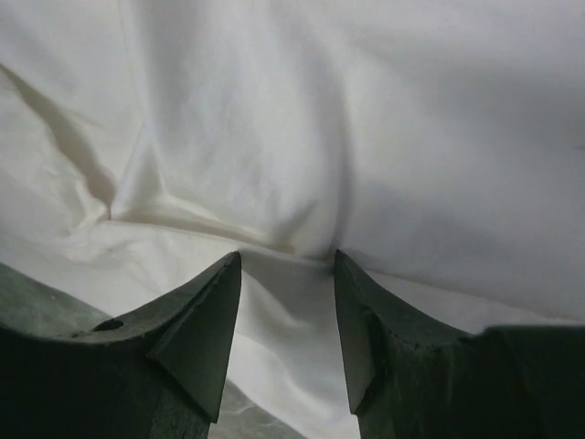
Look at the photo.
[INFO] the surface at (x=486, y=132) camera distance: 10.4 cm
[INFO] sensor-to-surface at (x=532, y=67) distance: 9.3 cm
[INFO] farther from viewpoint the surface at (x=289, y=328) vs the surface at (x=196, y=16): the surface at (x=289, y=328)
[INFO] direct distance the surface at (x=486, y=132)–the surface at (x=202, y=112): 9.8 cm
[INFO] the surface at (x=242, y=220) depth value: 15.1 cm
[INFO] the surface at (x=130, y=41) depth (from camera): 13.2 cm
